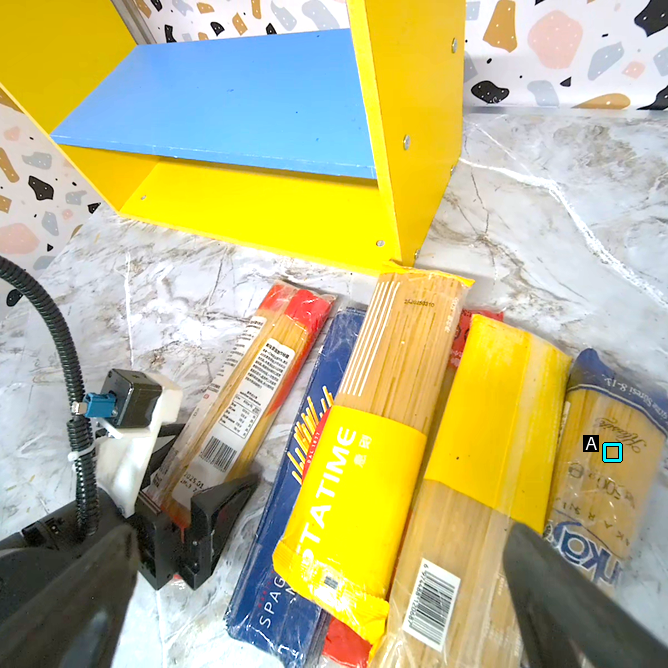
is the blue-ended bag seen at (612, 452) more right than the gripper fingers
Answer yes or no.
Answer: Yes
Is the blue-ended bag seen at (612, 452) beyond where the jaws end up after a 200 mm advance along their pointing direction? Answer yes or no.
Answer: No
